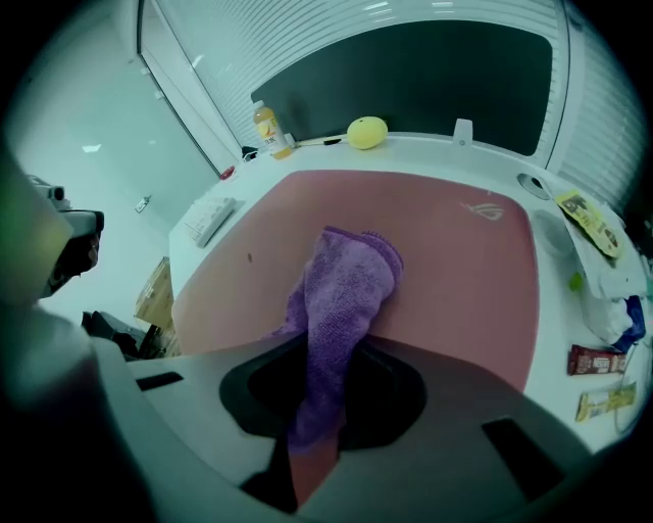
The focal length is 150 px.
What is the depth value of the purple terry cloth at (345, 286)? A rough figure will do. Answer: 4 in.
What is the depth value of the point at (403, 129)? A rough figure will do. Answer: 11 in.
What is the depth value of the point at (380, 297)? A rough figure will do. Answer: 4 in.
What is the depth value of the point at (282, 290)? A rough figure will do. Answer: 6 in.
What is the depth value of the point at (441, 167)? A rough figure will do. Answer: 8 in.
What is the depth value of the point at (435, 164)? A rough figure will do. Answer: 8 in.
